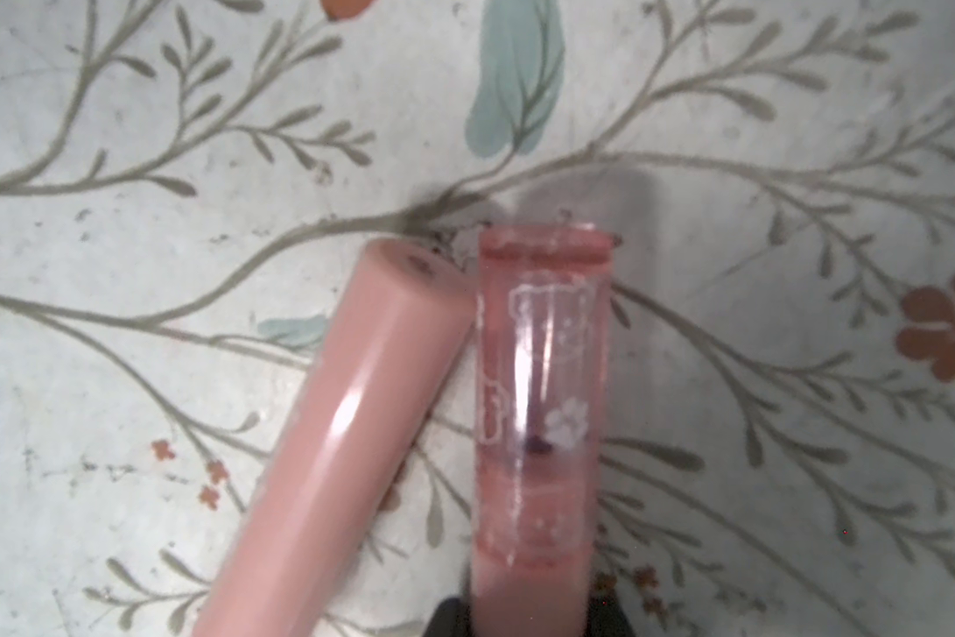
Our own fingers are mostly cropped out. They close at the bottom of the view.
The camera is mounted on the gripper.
Is the lipstick at [382, 409] leftward or rightward of the gripper?
=> Left.
vertical gripper-frame offset to the lipstick at [382, 409]?
=> Up 4.1 centimeters.
